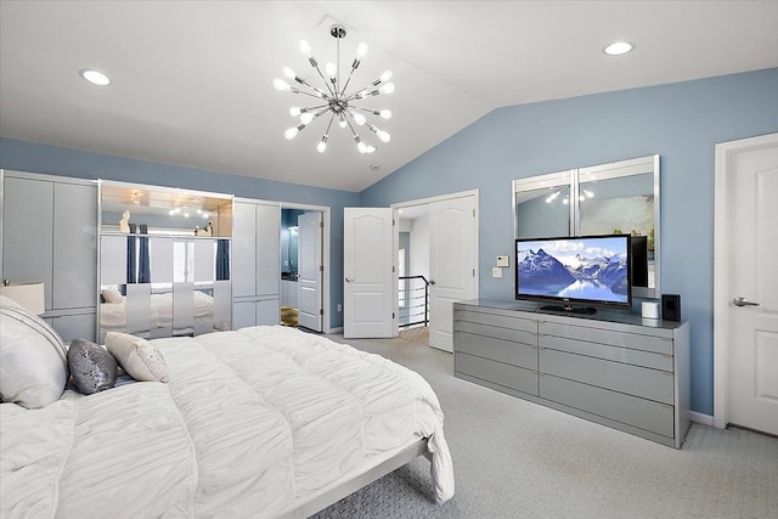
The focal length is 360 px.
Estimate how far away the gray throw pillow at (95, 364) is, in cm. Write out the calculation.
Edges: (86, 340), (86, 395)
Physical size ≈ 26.3 cm
Size in the image = 395 − 340 = 55 px
Distance from the camera = focal length × physical size ÷ size in the image = 360 × 26.3 ÷ 55 = 172.1 cm
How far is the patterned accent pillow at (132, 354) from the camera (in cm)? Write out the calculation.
Edges: (110, 331), (165, 382)
Physical size ≈ 38.5 cm
Size in the image = √((165 − 110)² + (382 − 331)²) = 75 px
Distance from the camera = focal length × physical size ÷ size in the image = 360 × 38.5 ÷ 75 = 184.8 cm
